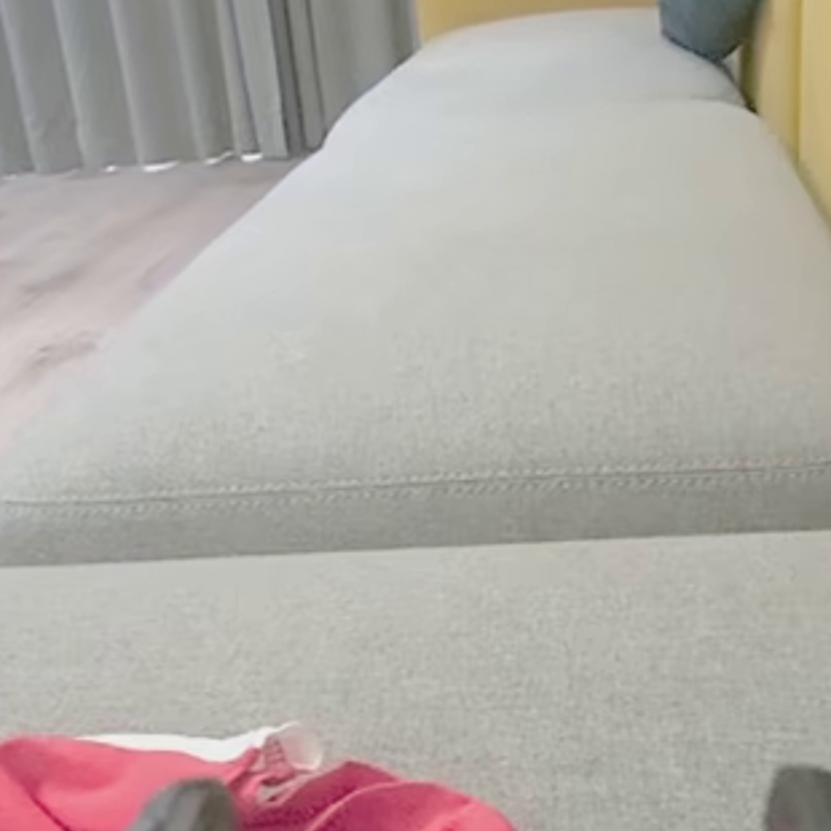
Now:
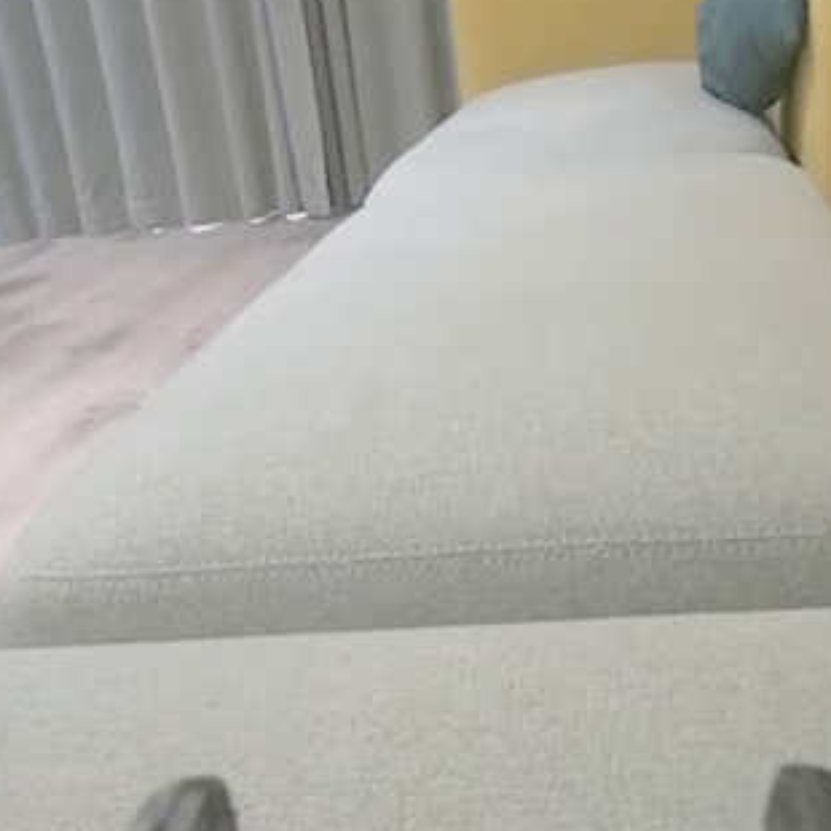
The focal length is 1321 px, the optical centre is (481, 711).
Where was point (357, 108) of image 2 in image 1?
[314, 48]
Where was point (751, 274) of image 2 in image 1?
[709, 219]
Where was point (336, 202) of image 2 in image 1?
[292, 143]
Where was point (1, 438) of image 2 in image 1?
out of view
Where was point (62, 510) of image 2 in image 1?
[35, 438]
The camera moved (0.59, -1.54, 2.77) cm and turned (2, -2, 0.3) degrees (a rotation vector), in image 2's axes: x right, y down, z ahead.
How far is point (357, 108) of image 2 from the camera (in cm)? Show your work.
In image 1: (314, 48)
Lens distortion: small
Without the rotation = (314, 48) rotated by (-2, 2, -0.3) degrees = (360, 108)
Disparity in x = 360 - 357 = 3 px, too small to triangulate
Estimated depth ≈ 361.2 cm
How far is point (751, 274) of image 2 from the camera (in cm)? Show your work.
In image 1: (709, 219)
Lens distortion: small
Without the rotation = (709, 219) rotated by (-2, 2, -0.3) degrees = (751, 267)
Disparity in y = 267 - 274 = -7 px, too small to triangulate
Estimated depth ≈ 97.8 cm
